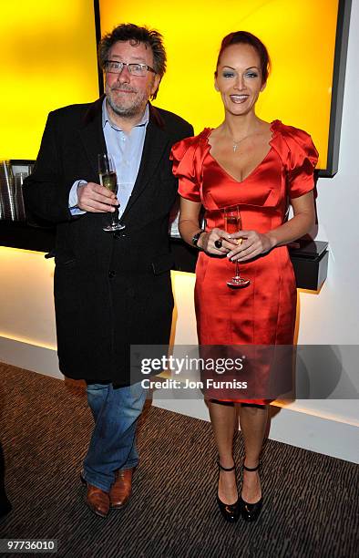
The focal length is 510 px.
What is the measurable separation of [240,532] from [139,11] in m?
2.46

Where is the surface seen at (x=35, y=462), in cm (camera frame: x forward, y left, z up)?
(259, 73, -94)

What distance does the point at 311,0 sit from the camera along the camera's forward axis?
2115 millimetres

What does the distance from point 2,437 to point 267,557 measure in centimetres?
156

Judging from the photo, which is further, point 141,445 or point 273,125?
point 141,445

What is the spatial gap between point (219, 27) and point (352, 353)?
5.57 ft

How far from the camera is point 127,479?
2357 mm

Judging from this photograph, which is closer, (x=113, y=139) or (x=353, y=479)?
(x=113, y=139)

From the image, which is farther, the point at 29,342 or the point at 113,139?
the point at 29,342

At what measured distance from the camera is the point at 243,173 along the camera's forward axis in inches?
75.4

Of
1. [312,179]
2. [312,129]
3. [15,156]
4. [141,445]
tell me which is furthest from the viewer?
[15,156]

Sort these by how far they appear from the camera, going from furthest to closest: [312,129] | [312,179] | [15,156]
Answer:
[15,156] → [312,129] → [312,179]

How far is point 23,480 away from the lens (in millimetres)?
2463

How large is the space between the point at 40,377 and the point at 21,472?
41.4 inches

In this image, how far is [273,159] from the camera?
188cm

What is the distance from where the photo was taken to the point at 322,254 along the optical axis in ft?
7.57

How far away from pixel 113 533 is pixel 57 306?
990 millimetres

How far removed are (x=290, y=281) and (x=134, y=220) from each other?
2.17 ft

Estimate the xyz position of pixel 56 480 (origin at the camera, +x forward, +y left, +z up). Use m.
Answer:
(2.46, 0.60, -0.98)

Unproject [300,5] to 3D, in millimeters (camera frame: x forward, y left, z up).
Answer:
(2145, -511, 1159)

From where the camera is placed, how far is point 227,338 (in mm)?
2045

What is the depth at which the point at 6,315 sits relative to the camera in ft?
12.2

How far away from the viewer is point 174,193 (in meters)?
2.03
